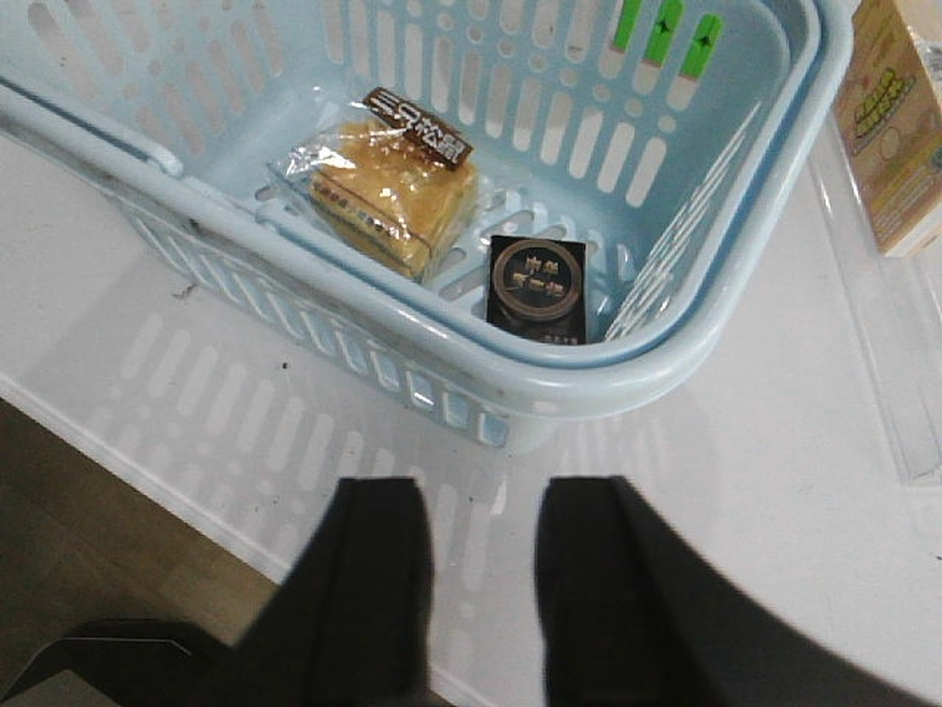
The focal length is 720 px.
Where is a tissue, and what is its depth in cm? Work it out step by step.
Location: (539, 286)
Edges: (486, 290), (585, 290)
Size in the image = 585 − 486 = 99 px
Physical size ≈ 5.4 cm
Distance from the camera = focal length × physical size ÷ size in the image = 720 × 5.4 ÷ 99 = 39.3 cm
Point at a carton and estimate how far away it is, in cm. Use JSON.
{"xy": [895, 125], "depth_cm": 43.1}
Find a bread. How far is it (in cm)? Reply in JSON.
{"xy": [387, 184], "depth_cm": 39.9}
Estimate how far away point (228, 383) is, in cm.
40.0
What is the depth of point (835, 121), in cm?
49.4
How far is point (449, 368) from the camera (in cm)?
21.8
